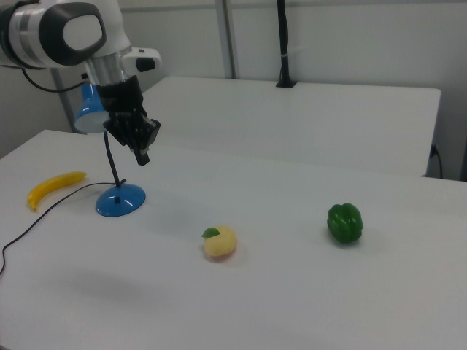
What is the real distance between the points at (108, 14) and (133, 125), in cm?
19.9
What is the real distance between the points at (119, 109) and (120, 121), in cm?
4.5
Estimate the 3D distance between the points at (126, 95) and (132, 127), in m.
0.07
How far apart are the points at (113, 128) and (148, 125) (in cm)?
9.2
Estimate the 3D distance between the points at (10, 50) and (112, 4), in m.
0.17
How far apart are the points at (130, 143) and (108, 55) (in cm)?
18.3
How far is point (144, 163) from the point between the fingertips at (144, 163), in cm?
1.2
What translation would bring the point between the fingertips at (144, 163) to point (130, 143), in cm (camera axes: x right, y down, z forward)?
-2.0, -3.9, -3.2
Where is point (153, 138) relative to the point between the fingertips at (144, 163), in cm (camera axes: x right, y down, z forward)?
2.5, -4.7, -4.4
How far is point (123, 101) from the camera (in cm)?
78.1
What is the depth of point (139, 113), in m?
0.80
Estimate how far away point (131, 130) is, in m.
0.82
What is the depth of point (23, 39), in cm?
64.9
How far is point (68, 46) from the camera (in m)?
0.65
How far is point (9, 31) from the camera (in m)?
0.66
